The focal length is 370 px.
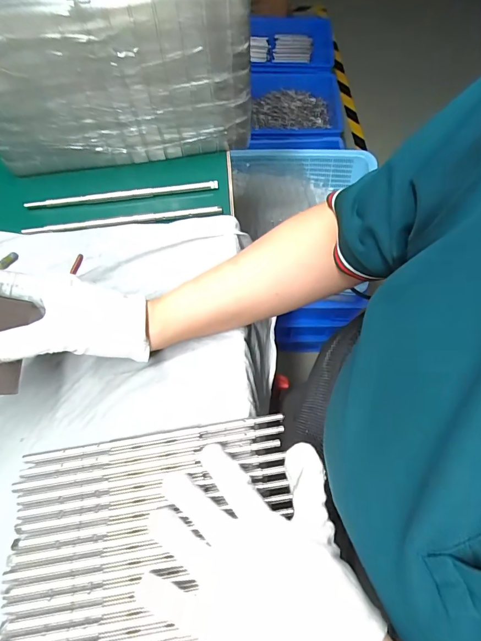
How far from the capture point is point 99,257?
38.3 centimetres

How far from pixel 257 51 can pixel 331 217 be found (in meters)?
1.413

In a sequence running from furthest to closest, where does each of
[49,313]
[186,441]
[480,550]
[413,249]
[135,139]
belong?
[135,139] → [186,441] → [49,313] → [413,249] → [480,550]

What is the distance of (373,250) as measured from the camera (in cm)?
28.0

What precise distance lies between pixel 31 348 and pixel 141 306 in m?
0.085

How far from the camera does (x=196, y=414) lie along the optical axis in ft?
1.041

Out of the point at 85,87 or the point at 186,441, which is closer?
the point at 186,441

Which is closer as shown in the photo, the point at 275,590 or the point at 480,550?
the point at 480,550

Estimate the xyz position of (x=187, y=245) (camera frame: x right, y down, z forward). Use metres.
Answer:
(-0.054, -0.077, 0.383)

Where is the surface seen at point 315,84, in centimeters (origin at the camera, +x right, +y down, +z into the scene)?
(25.9, -81.5, 129.2)

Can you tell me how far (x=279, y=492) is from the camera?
0.289m

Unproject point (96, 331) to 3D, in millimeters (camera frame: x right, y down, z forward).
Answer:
(-109, 8, 282)

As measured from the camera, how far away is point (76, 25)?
0.983ft

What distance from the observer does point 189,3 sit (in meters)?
0.308

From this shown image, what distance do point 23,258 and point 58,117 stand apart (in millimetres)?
142

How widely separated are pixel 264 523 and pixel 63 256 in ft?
1.019

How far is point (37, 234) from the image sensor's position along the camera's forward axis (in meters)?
0.390

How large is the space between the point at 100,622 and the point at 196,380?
0.591 ft

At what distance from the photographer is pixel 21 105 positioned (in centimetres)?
34.8

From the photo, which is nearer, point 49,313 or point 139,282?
point 49,313

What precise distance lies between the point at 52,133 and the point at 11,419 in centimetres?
27.9

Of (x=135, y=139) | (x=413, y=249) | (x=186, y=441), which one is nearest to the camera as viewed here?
(x=413, y=249)

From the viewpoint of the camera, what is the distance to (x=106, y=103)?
1.179ft
